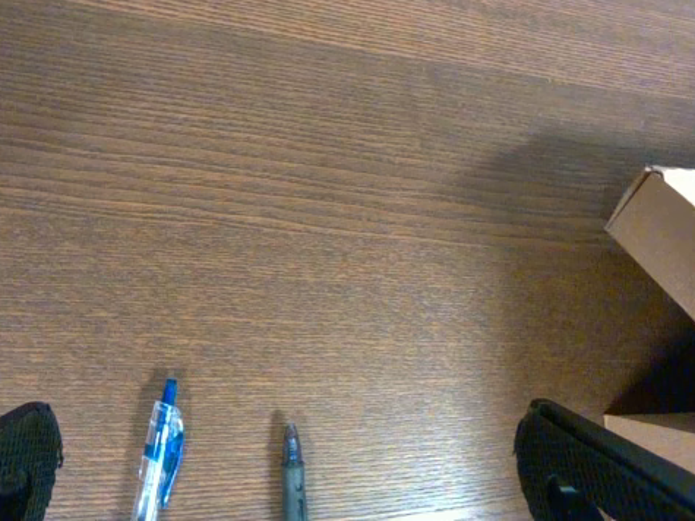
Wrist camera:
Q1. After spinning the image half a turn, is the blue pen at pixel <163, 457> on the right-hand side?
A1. yes

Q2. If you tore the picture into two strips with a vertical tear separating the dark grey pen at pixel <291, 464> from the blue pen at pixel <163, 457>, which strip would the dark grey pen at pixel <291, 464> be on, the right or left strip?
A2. right

